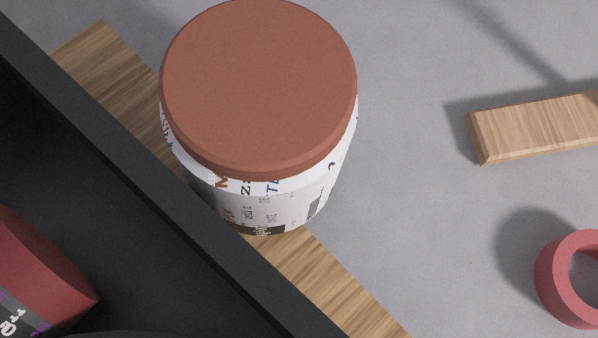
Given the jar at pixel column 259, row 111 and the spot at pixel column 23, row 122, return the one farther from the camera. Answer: spot at pixel column 23, row 122
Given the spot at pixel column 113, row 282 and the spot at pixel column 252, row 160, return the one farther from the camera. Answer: spot at pixel column 113, row 282
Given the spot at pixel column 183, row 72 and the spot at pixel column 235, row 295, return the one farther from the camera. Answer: spot at pixel column 235, row 295
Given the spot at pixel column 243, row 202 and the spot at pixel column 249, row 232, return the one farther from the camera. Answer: spot at pixel column 249, row 232
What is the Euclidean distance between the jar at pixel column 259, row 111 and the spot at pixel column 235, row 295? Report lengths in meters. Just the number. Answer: 0.107
